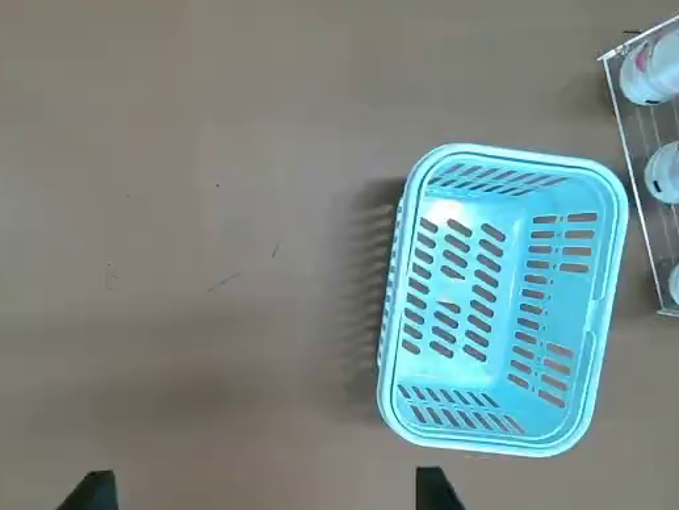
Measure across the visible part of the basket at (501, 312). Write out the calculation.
True size ≈ 27.8 cm
Edges: (472, 451), (523, 151)
Size in pixels = √((523 − 472)² + (451 − 151)²) = 304 px
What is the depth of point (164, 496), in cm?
61.8
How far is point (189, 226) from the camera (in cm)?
58.8
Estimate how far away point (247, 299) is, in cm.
59.8
